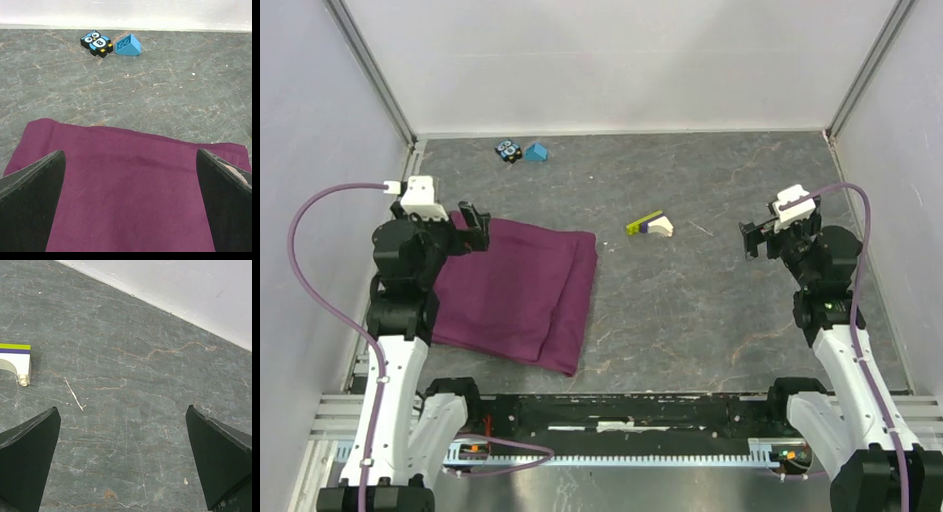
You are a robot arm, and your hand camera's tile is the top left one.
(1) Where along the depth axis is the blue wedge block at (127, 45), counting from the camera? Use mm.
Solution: 521
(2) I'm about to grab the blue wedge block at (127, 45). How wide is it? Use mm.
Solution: 62
